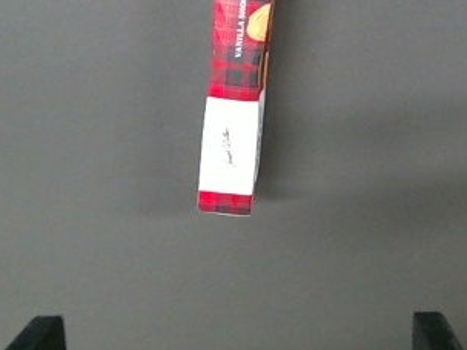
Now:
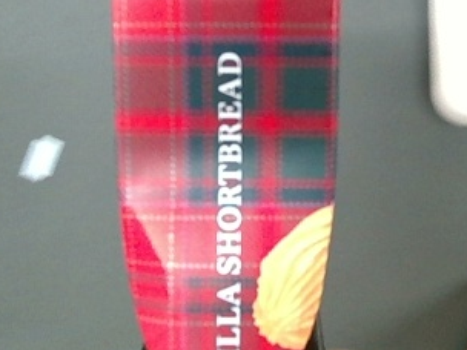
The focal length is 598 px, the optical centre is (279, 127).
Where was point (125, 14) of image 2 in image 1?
moved
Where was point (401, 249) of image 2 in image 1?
out of view
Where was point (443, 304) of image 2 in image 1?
out of view
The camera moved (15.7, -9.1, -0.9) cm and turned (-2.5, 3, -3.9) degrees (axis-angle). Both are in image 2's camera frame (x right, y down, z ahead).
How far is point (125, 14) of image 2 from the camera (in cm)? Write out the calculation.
In image 1: it moved, so can't triangulate
Estimated depth ≈ 10.2 cm
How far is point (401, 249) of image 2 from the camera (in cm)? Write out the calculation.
In image 1: out of view, so can't triangulate
Estimated depth ≈ 56.5 cm
